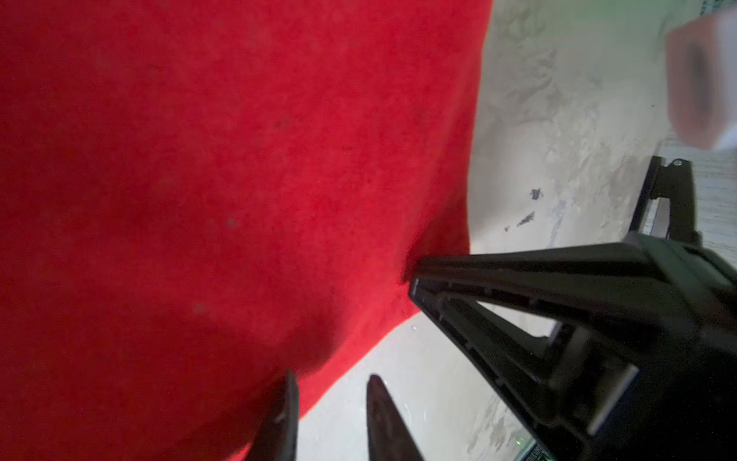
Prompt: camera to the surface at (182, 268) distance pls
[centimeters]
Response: It's roughly 7.7 cm from the lens.

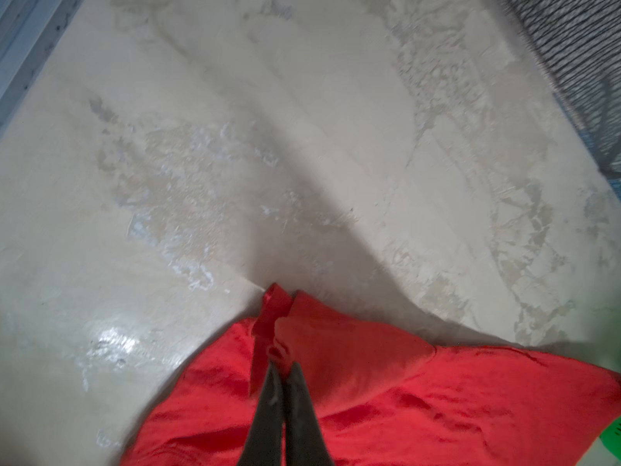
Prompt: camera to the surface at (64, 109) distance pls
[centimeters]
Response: It's roughly 14.9 cm from the lens.

